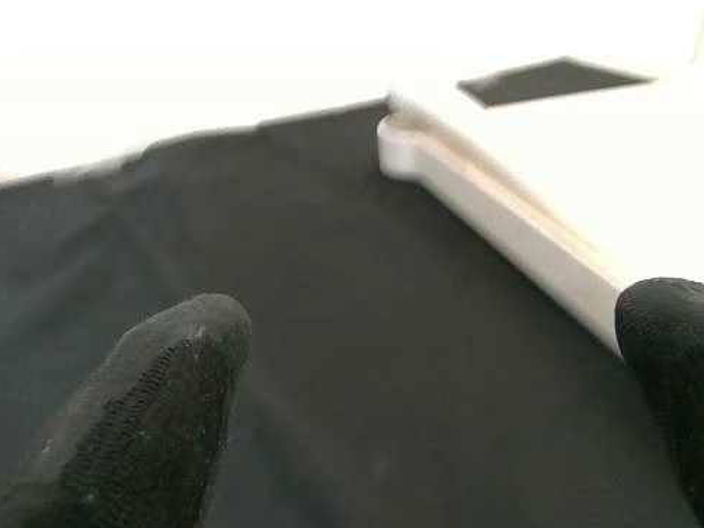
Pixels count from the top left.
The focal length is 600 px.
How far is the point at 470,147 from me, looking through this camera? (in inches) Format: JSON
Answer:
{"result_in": 16.3}
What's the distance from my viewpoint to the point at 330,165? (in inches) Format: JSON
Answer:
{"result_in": 20.6}
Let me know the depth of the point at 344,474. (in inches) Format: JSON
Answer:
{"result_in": 9.6}
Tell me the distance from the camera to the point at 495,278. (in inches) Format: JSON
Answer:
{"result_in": 14.4}
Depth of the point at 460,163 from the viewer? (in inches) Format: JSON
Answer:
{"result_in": 16.7}
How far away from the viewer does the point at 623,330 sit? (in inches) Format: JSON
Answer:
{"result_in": 3.8}
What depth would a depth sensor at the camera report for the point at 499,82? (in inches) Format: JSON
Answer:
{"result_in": 27.6}
